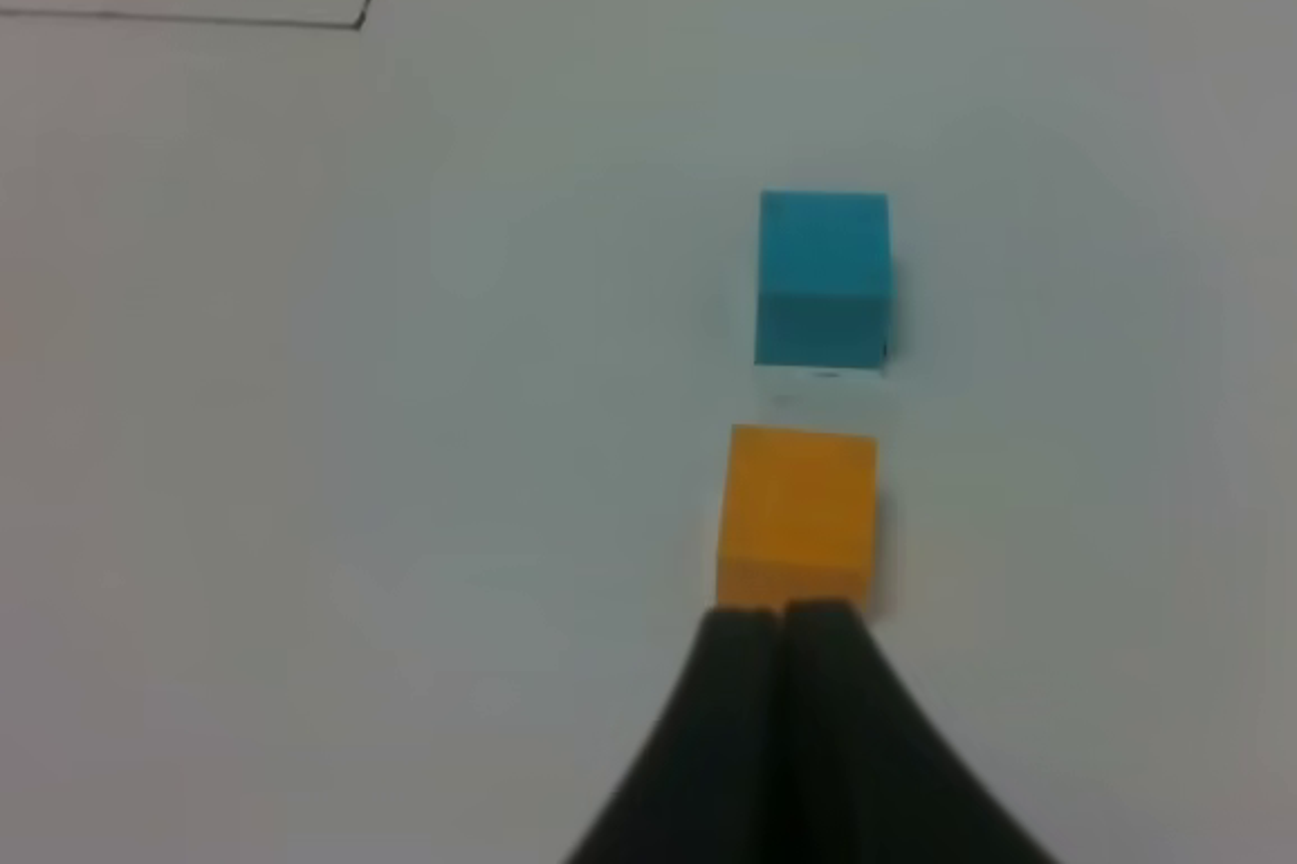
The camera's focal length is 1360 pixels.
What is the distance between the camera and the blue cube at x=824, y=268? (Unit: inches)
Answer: 16.1 in
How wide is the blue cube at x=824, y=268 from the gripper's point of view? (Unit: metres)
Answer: 0.040 m
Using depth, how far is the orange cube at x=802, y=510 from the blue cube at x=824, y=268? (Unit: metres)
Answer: 0.082 m
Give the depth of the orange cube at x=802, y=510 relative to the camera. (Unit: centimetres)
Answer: 36.2 cm
